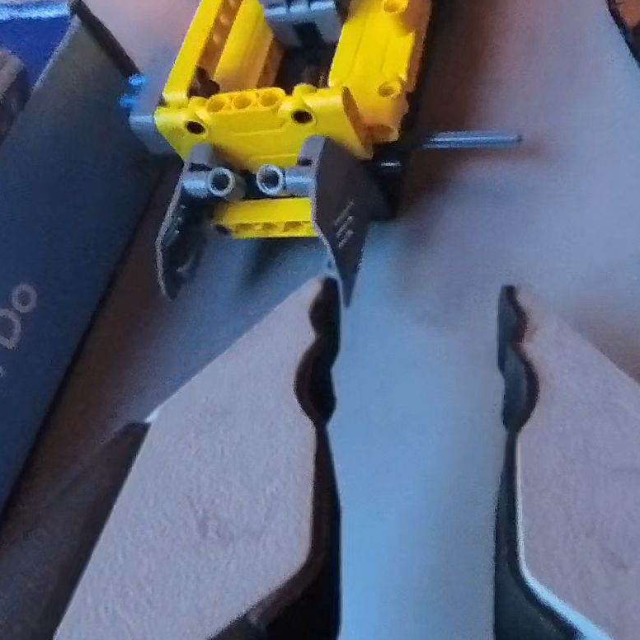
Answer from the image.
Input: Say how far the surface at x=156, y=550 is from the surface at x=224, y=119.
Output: 5.2 inches
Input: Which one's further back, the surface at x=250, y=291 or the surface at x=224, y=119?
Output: the surface at x=250, y=291
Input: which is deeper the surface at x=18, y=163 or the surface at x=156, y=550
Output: the surface at x=18, y=163
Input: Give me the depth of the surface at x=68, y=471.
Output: 8.3 inches
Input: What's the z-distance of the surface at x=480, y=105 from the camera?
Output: 8.4 inches
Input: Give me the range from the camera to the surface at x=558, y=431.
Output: 3.4 inches
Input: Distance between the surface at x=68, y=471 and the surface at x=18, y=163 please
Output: 3.5 inches
